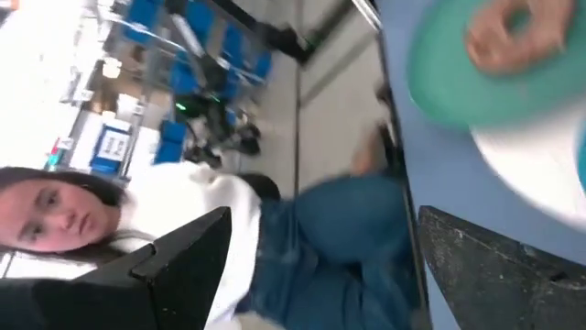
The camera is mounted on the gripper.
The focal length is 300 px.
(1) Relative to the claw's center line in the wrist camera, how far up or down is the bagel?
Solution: Up 62 mm
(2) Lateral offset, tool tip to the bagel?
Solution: Right 224 mm
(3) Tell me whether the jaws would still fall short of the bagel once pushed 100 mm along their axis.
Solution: Yes
